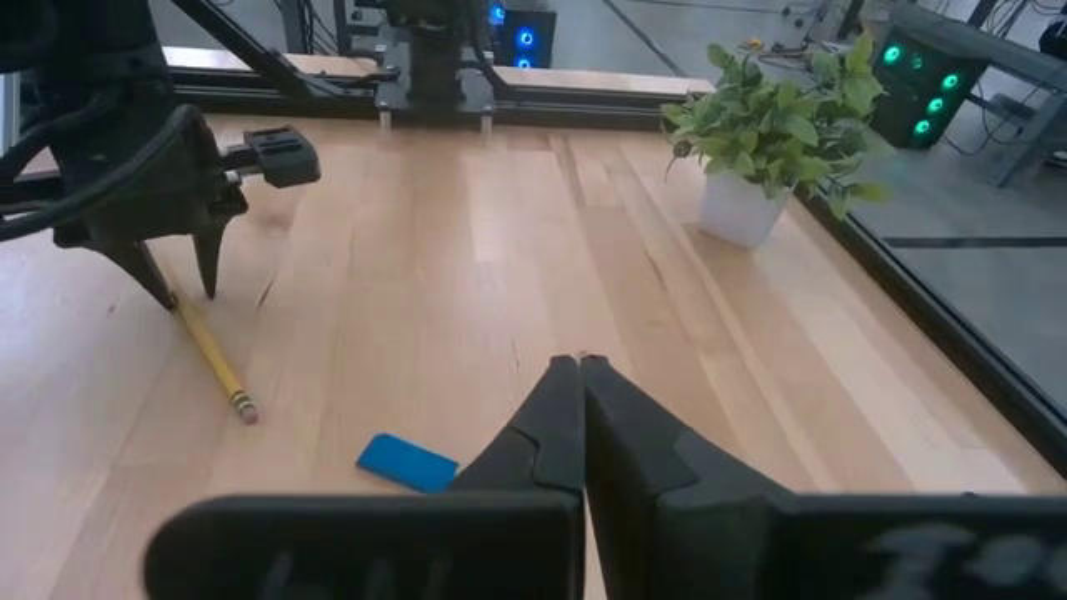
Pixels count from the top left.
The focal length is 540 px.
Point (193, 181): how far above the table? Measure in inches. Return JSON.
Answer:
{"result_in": 4.5}
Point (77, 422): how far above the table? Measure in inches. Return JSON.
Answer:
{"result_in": 0.0}
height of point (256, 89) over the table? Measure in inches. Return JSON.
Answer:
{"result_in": 0.7}
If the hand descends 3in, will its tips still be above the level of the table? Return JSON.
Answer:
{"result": true}
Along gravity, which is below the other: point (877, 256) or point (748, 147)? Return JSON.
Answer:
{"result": "point (877, 256)"}
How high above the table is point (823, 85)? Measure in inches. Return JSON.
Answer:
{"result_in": 5.6}
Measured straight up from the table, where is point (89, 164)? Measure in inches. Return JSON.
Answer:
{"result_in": 4.7}
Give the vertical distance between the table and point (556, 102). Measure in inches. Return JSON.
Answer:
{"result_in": 0.6}
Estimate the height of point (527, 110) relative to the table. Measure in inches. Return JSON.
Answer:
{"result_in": 0.6}
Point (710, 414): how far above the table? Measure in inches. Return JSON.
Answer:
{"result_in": 0.0}
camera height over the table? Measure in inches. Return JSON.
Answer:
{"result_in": 10.1}
